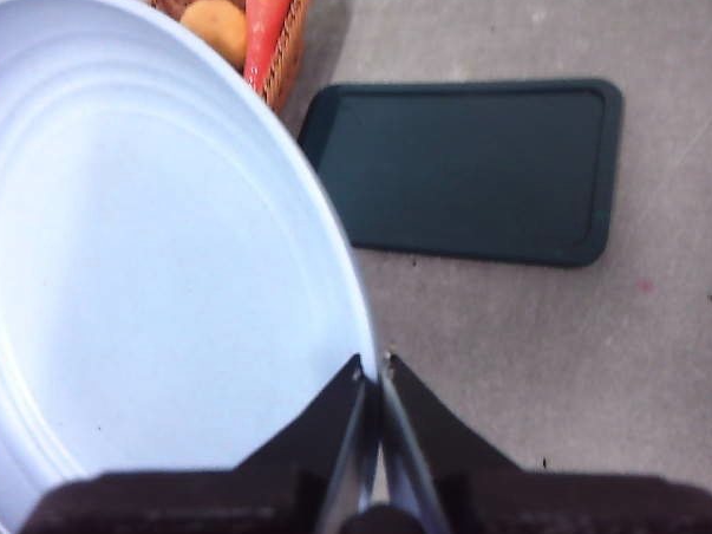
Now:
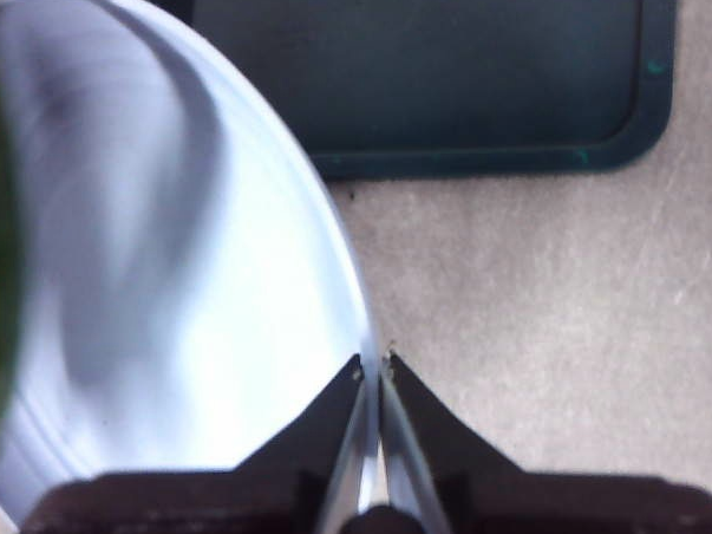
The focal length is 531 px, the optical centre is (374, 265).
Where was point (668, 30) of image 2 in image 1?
[608, 198]
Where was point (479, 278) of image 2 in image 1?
[490, 319]
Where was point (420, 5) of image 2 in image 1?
[473, 168]
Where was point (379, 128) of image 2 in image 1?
[439, 226]
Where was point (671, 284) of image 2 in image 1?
[605, 332]
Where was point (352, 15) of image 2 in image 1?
[432, 167]
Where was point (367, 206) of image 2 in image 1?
[423, 269]
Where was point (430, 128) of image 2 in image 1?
[470, 230]
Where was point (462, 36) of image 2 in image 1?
[495, 186]
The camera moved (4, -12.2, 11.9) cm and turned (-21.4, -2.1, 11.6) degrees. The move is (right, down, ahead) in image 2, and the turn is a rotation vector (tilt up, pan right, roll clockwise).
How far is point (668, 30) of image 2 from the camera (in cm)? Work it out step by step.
Match in image 1: (608, 198)
Lens distortion: small
Without the rotation = (608, 198) rotated by (21.4, 2.1, -11.6) degrees = (626, -86)
Disparity in y = -86 - 30 = -116 px
Pixels from centre = -86 - 265 = -351 px
Depth = (focal length * move down - pixels from centre * move ahead) / disparity = (531 * (-12.2) - (-351) * 11.9) / (-116) = (-6478.2 - (-4176.9)) / (-116) = -2301.3 / (-116) = 19.8 cm
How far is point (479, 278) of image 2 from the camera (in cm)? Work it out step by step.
Match in image 1: (490, 319)
Lens distortion: small
Without the rotation = (490, 319) rotated by (21.4, 2.1, -11.6) degrees = (504, 89)
Disparity in y = 89 - 278 = -189 px
Pixels from centre = 89 - 265 = -176 px
Depth = (focal length * move down - pixels from centre * move ahead) / disparity = (531 * (-12.2) - (-176) * 11.9) / (-189) = (-6478.2 - (-2094.4)) / (-189) = -4383.8 / (-189) = 23.2 cm
